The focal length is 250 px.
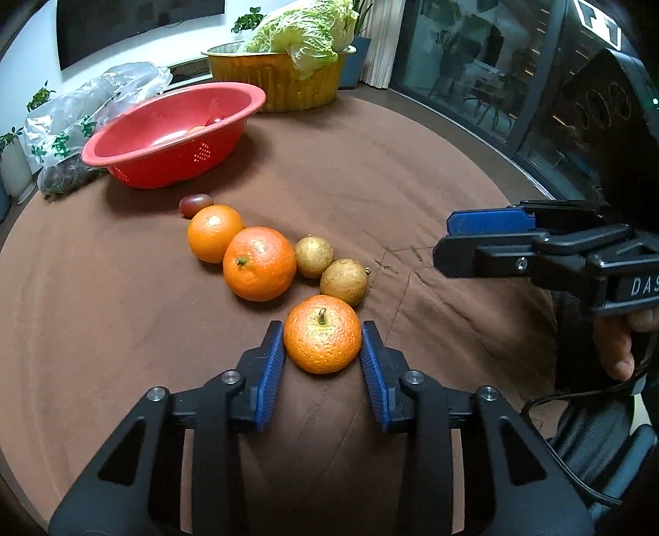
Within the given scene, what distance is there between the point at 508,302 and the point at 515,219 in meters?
0.07

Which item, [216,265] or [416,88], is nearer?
[216,265]

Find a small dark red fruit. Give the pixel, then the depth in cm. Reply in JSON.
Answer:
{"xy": [196, 204], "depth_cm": 16.9}

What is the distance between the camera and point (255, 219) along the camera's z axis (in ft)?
0.59

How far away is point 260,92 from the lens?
20.9 centimetres

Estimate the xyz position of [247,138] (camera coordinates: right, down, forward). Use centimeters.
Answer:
(-8.5, -14.4, 25.8)

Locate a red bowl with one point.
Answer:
(173,136)

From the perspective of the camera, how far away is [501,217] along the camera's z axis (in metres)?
0.13

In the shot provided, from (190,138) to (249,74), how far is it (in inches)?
7.66

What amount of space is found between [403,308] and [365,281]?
3.4 cm

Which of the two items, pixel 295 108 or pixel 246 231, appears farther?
pixel 295 108

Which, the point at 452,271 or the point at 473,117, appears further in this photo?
the point at 473,117

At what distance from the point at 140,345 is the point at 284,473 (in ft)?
0.34

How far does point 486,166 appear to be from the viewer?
1.37 metres

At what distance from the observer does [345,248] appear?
16.9cm

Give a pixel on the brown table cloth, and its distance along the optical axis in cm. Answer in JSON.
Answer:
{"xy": [124, 330], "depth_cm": 11.7}

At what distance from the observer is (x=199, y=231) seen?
0.430 feet

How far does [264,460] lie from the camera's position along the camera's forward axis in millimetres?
90

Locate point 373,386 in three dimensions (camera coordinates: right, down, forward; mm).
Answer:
(19, 45, 85)

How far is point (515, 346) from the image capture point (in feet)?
0.43
